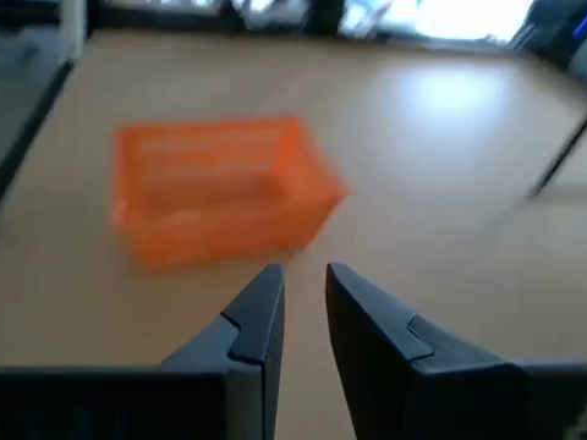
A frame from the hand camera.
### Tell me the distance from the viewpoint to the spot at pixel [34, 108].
42.7 cm.

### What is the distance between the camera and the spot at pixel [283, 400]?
23.4 cm.

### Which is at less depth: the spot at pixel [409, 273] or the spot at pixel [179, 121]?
The spot at pixel [409, 273].

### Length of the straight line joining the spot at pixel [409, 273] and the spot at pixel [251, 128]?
18.1 cm.

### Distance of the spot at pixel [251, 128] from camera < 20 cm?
Nope.

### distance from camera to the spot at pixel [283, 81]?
56.4 cm.

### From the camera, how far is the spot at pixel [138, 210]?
32.9 cm.

